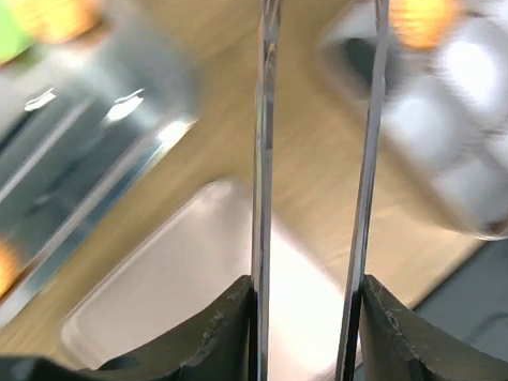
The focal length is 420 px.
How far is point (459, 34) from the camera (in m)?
0.306
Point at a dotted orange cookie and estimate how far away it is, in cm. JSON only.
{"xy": [426, 10], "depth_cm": 30.7}
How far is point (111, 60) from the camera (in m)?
0.303
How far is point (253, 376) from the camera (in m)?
0.138
